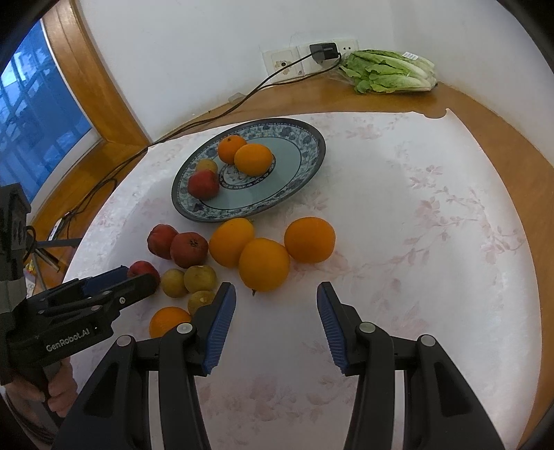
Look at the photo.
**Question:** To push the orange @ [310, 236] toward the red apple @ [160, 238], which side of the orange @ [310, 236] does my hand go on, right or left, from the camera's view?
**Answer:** right

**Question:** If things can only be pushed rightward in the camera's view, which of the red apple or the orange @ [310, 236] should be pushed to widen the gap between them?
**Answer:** the orange

